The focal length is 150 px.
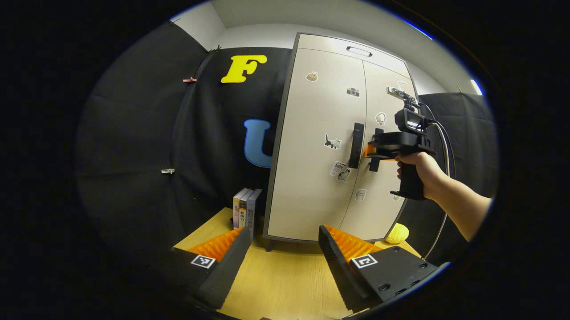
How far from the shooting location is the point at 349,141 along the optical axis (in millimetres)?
400

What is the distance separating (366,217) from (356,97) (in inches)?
18.37

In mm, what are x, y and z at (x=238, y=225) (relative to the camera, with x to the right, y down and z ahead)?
(-218, 311, 548)

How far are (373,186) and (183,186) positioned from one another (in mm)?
1010

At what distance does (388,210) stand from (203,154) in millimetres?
992

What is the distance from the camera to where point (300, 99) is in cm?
39.0

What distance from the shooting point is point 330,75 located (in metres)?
0.374

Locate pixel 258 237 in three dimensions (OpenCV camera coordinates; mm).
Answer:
(-142, 403, 588)

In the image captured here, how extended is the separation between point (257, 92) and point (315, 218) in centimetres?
80.2

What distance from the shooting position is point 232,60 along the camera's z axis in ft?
2.265

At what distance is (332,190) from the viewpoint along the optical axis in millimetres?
427

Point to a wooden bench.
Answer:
[285, 285]

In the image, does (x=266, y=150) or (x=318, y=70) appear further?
(x=266, y=150)

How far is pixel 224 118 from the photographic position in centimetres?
76.1

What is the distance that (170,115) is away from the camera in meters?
0.565

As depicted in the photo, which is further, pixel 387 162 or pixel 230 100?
pixel 230 100

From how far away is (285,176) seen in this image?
426mm

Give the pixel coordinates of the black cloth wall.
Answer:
[142, 155]

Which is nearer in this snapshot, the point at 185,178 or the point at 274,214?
the point at 274,214
